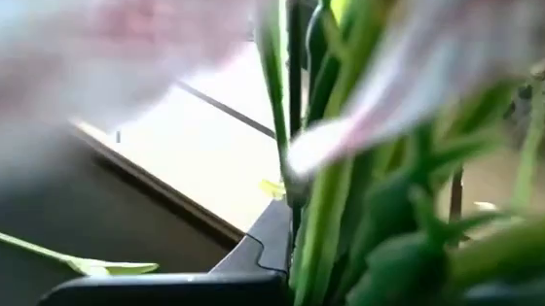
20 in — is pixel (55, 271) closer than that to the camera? Yes.
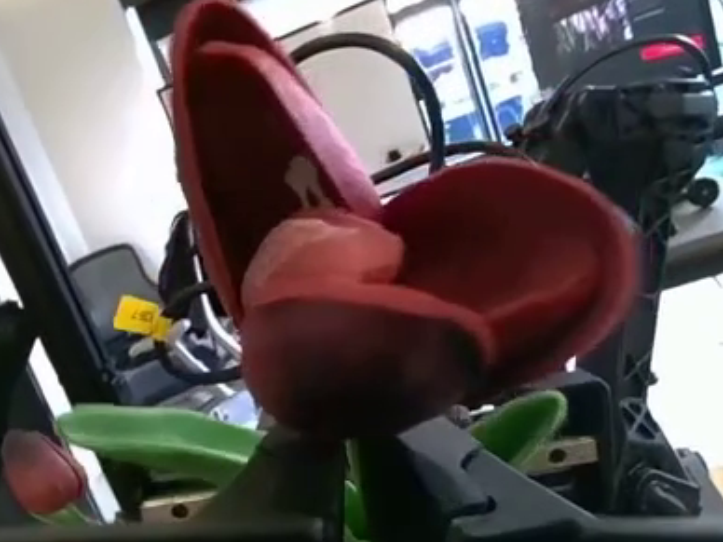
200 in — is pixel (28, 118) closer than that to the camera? Yes.
